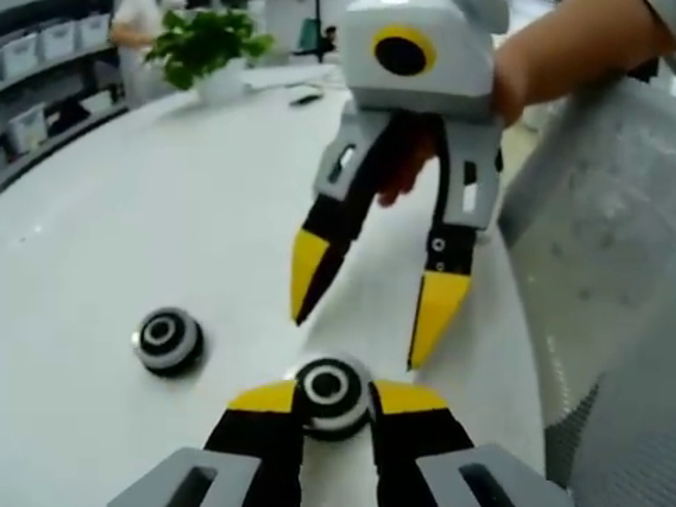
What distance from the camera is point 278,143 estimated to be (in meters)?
0.413

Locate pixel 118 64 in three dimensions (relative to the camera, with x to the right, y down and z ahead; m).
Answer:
(-2.121, -1.803, 1.833)

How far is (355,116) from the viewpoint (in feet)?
0.523

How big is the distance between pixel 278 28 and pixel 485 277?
5.408 metres

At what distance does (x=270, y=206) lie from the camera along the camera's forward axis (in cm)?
27.5

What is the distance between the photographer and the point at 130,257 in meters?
0.219

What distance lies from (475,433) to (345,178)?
151 mm

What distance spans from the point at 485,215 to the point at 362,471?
13.0cm

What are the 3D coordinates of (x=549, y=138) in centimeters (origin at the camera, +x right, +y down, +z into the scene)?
(20.2, -10.6, 21.4)

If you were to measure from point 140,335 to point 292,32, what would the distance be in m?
5.320

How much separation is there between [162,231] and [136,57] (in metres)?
2.157

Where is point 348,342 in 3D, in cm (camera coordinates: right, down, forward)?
(0.6, 5.1, 16.4)

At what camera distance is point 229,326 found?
0.561 feet

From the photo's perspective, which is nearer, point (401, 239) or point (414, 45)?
point (414, 45)

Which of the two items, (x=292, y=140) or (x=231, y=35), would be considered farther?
(x=231, y=35)

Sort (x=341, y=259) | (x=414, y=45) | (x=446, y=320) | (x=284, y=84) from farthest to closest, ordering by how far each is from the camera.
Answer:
(x=284, y=84) > (x=341, y=259) > (x=446, y=320) > (x=414, y=45)

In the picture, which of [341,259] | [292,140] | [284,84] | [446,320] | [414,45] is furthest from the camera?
[284,84]

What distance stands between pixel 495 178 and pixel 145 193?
0.370m

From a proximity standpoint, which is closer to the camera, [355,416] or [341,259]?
[355,416]

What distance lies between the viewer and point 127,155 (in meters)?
0.445

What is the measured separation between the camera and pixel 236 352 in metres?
0.157

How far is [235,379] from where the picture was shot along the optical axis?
144 mm

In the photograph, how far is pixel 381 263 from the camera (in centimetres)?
21.4
